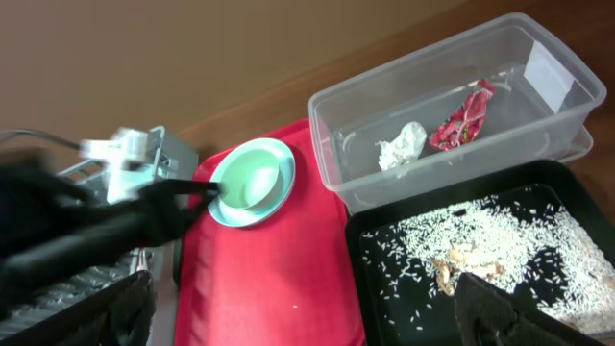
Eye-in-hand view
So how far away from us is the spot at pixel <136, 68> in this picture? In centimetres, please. 65.2 centimetres
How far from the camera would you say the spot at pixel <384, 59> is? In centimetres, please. 62.8 centimetres
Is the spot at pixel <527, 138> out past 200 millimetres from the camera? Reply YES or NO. YES
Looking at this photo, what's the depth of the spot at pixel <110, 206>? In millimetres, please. 303 millimetres
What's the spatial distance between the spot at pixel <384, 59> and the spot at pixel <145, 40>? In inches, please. 18.8 inches
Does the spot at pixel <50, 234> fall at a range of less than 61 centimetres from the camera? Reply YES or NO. YES
